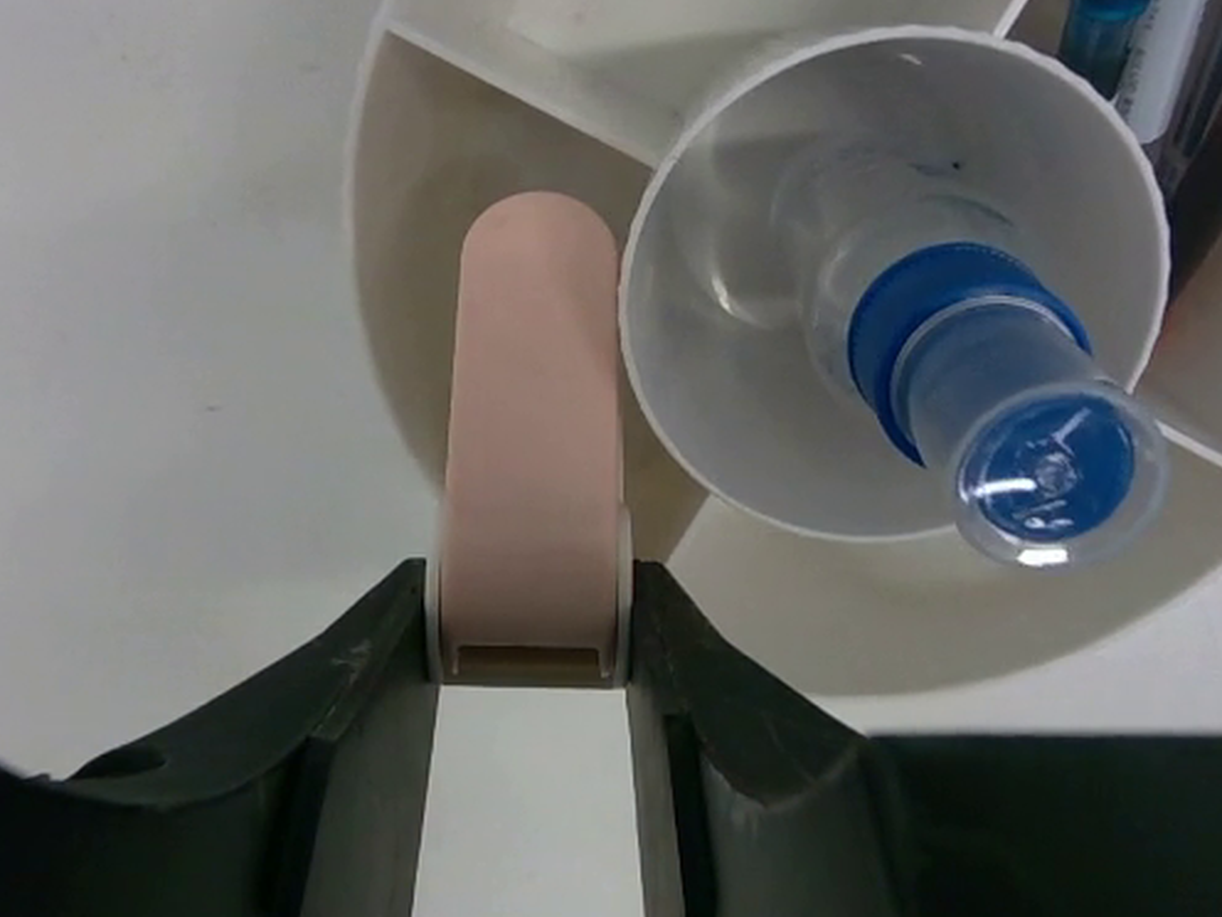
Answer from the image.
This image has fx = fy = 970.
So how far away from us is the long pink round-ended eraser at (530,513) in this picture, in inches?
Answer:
5.3 in
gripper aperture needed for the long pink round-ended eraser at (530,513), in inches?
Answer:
1.0 in
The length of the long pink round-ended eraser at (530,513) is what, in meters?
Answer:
0.074 m
